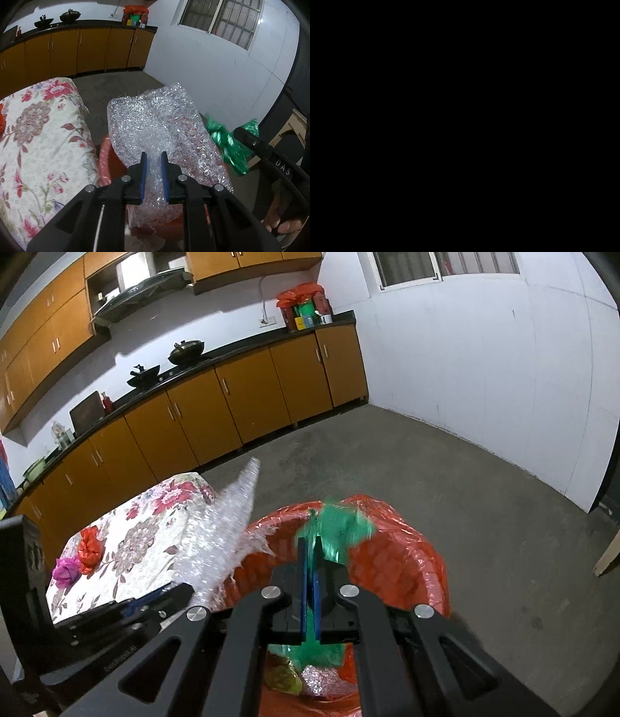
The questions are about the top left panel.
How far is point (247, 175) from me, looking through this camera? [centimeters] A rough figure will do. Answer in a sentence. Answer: Relative to the camera, point (247, 175) sits at a depth of 89cm.
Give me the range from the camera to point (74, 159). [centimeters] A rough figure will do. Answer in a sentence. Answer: From the lens, point (74, 159) is about 16cm away.
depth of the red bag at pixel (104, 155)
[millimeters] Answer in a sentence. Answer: In this image, the depth of the red bag at pixel (104, 155) is roughly 185mm.
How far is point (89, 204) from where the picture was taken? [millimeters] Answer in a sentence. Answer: From where the picture was taken, point (89, 204) is about 48mm away.
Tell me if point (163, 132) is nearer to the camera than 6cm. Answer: No
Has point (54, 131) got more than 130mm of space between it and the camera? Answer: Yes
